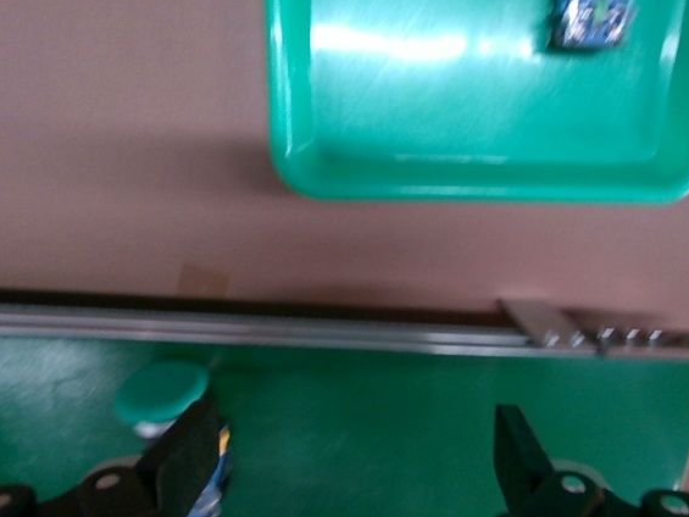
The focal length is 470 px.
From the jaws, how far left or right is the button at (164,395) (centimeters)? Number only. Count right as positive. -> -10.1
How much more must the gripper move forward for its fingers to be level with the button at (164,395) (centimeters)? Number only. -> 6.6
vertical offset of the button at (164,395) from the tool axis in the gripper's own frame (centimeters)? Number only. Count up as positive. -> -2.2
